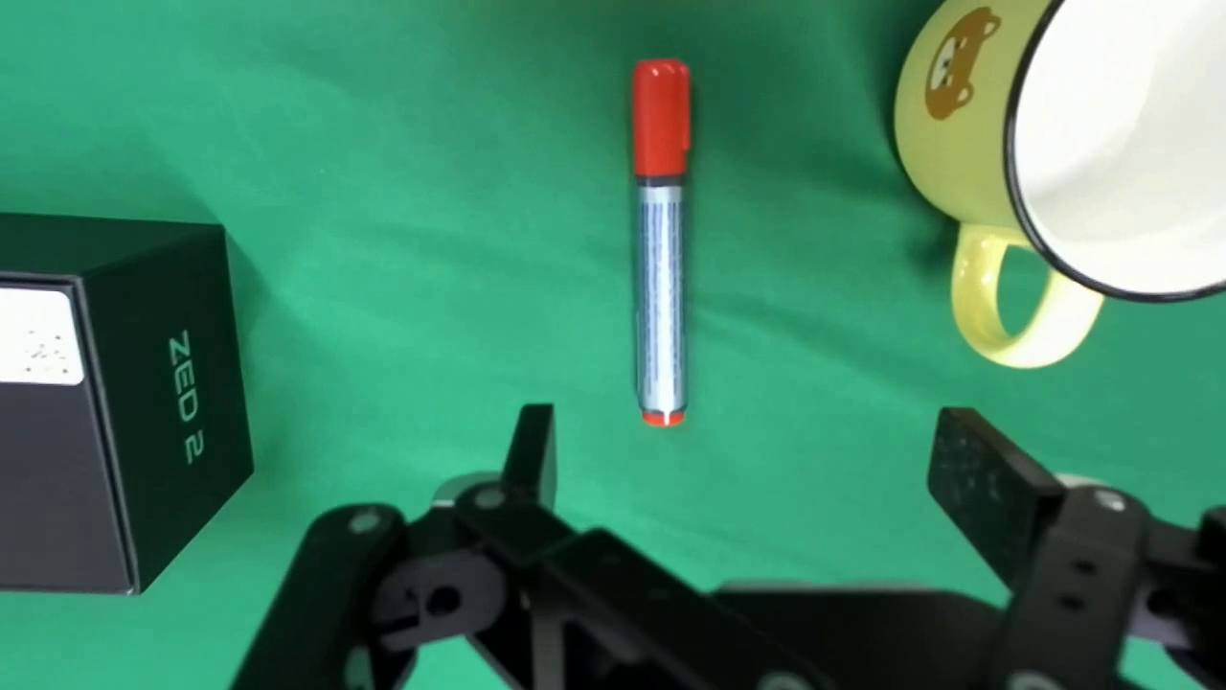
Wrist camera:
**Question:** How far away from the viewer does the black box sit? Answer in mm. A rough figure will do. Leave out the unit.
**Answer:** 203

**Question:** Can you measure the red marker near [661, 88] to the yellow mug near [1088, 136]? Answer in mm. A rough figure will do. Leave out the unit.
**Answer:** 148

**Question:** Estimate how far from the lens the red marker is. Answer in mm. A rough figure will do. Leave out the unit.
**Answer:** 225

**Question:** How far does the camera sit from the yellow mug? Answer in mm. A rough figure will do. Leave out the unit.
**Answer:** 241

